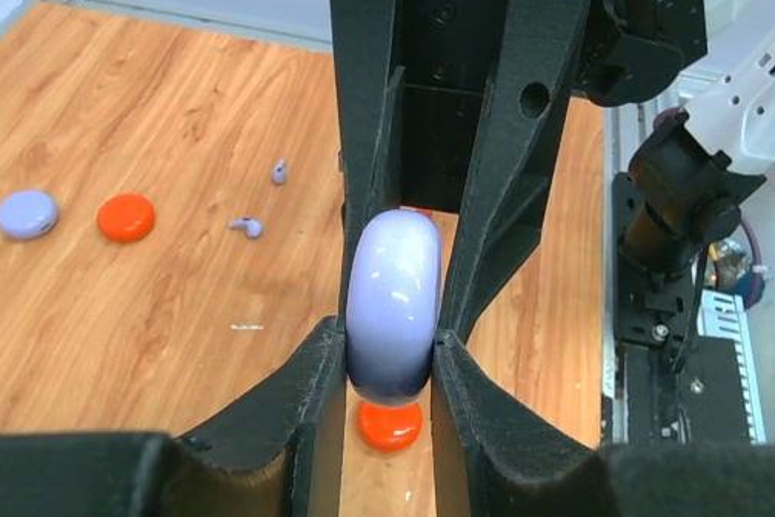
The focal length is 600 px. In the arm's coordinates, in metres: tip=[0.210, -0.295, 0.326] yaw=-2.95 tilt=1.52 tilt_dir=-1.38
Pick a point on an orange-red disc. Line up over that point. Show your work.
Orange-red disc: at (389, 428)
Where the gripper would land: (387, 335)
Error right in the picture ~ 0.005 m
Error up in the picture ~ 0.091 m (measured parallel to the ground, though from here the point appears below the landing spot)
Picture right, in the arm's axes = (cos(yaw), sin(yaw)) = (cos(-2.95), sin(-2.95)) = (-0.982, -0.190)
Picture up, in the arm's axes = (-sin(yaw), cos(yaw)) = (0.190, -0.982)
Move = error right * picture right + error up * picture up = 0.005 * (-0.982, -0.190) + 0.091 * (0.190, -0.982) = (0.012, -0.090) m
Goal = tip + move = (0.210, -0.295) + (0.012, -0.090) = (0.222, -0.385) m
Distance to move = sqrt(0.012**2 + (-0.090)**2) = 0.091 m
Lined up before the move (within 0.02 m)? 0.091 >= 0.02, so no
